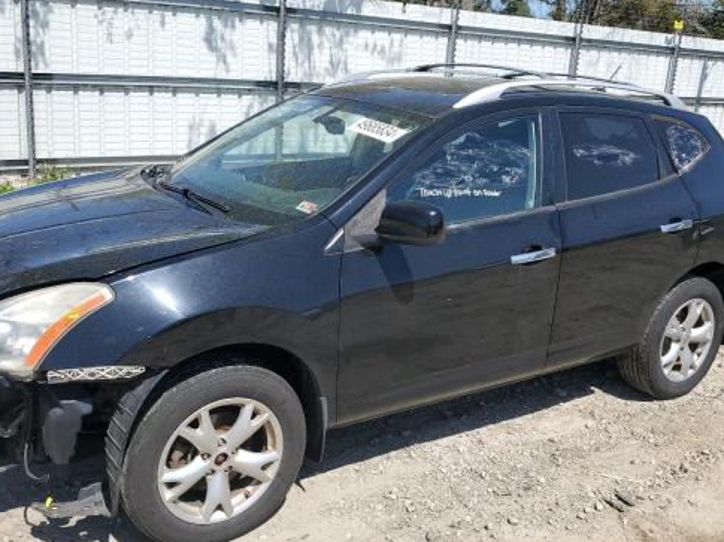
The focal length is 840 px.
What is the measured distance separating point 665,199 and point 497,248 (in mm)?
1300

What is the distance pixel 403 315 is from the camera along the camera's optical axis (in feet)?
11.6

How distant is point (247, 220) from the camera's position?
345 cm

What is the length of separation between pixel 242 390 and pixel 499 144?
173cm

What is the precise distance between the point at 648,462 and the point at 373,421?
1.41m

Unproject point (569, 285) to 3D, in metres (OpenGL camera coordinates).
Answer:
(1.02, -0.07, -4.13)

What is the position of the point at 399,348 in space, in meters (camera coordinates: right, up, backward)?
(0.16, -0.33, -3.58)

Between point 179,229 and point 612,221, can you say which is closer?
point 179,229

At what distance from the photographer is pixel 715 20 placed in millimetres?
25611

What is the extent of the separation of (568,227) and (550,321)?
466 mm

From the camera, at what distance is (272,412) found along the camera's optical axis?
10.7 feet

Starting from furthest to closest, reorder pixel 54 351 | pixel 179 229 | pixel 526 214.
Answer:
1. pixel 526 214
2. pixel 179 229
3. pixel 54 351

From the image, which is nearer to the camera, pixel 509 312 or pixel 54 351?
pixel 54 351

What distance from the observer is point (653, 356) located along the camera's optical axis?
4728 mm

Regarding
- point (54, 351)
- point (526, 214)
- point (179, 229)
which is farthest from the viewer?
point (526, 214)

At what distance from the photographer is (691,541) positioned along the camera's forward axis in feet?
11.8

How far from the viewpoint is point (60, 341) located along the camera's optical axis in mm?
2834

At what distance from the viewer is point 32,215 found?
142 inches

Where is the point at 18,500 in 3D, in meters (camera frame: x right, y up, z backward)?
(-1.45, -0.97, -3.49)

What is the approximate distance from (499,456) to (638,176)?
1.65 metres

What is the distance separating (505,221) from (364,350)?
94cm

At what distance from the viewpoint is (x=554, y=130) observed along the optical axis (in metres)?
4.14

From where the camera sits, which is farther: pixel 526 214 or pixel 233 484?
pixel 526 214
